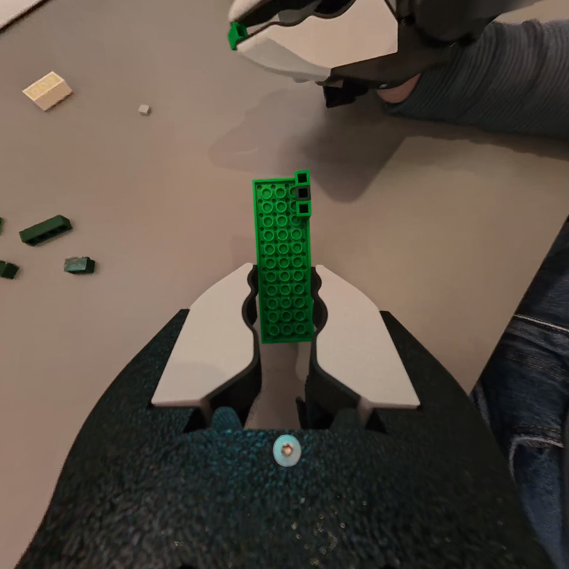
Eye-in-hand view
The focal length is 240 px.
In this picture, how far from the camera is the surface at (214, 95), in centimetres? 23.0 centimetres
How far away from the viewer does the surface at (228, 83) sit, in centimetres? 23.4 centimetres
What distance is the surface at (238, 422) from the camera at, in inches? 2.3 inches
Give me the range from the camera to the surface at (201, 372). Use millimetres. 69 millimetres
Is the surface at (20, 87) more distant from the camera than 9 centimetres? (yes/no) yes
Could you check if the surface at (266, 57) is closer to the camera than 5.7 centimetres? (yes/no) no
